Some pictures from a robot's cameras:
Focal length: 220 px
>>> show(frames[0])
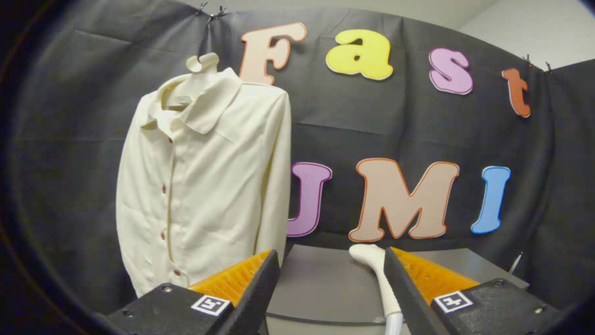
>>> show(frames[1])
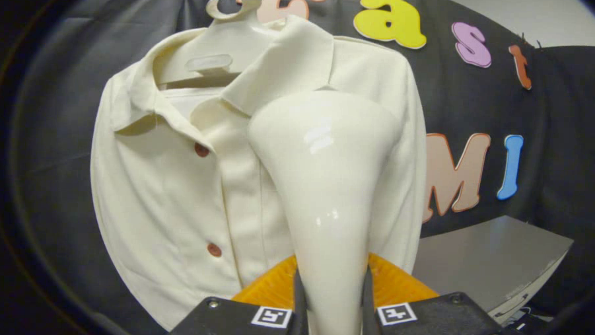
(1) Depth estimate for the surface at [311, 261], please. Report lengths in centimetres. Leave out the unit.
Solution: 10.0
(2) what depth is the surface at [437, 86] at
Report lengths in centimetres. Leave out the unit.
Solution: 48.1
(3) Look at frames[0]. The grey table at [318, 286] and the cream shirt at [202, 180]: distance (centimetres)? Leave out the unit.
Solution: 29.1
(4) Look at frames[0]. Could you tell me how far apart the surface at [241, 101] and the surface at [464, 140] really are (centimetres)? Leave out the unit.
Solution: 68.1
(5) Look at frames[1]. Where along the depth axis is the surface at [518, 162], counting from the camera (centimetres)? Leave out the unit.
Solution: 52.4
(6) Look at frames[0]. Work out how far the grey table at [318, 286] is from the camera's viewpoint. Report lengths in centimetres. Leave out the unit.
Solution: 34.3
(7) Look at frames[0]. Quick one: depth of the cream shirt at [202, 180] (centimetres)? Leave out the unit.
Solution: 32.3
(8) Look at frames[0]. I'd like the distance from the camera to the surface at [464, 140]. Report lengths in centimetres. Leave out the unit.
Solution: 56.0
